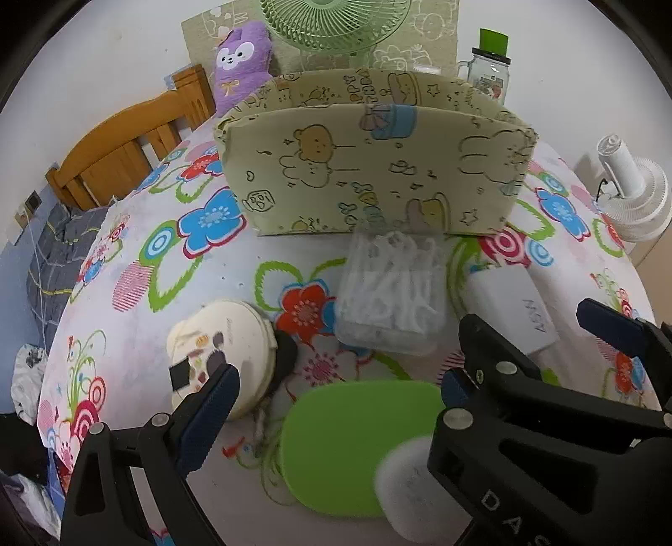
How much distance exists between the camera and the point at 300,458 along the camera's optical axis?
0.107 metres

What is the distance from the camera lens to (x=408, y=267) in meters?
0.151

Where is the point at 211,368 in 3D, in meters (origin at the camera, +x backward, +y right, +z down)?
(-0.129, -0.072, 0.042)

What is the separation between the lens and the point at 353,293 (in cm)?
13.8

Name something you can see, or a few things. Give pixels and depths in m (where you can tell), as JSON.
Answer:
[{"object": "green flat case", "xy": [357, 440], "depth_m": 0.111}, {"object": "small white round case", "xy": [402, 492], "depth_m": 0.079}, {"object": "wooden chair", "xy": [122, 151]}, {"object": "cream round case", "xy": [219, 353], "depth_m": 0.132}, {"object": "pale green cartoon-print storage box", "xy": [373, 167], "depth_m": 0.133}]

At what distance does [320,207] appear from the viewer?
164 mm

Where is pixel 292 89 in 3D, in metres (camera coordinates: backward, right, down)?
(-0.200, -0.047, -0.209)

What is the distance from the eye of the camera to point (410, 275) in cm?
14.8

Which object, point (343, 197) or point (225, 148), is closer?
point (225, 148)

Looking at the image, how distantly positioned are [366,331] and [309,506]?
9.5cm

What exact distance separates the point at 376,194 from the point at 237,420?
15.7 centimetres

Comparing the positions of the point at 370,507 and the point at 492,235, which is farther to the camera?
the point at 492,235

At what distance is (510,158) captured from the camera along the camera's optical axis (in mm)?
114

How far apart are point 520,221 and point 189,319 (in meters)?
0.282

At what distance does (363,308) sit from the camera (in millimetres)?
132

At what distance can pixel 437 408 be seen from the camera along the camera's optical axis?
11.6 cm

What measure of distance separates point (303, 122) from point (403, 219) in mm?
93

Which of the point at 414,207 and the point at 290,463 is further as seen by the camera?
the point at 414,207
